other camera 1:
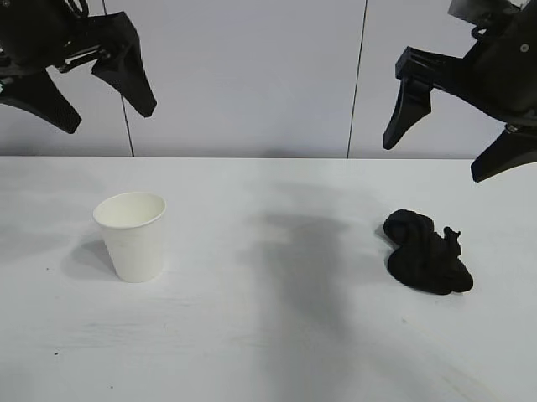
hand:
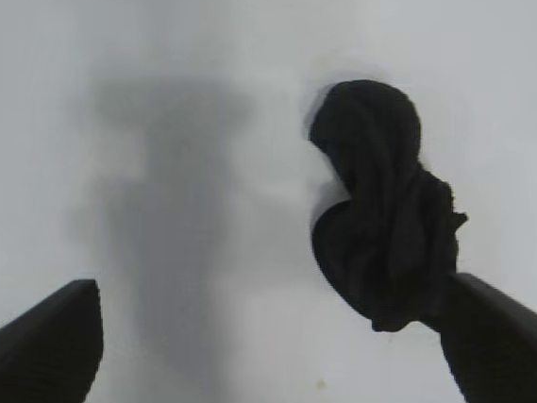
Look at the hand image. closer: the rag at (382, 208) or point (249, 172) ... rag at (382, 208)
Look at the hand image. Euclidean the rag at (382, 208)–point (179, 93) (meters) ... 0.14
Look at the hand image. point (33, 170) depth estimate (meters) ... 0.32
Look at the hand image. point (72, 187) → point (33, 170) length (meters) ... 0.03
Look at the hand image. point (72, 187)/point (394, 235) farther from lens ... point (72, 187)
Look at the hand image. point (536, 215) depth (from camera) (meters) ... 0.23
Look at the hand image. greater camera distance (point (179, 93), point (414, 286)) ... point (179, 93)
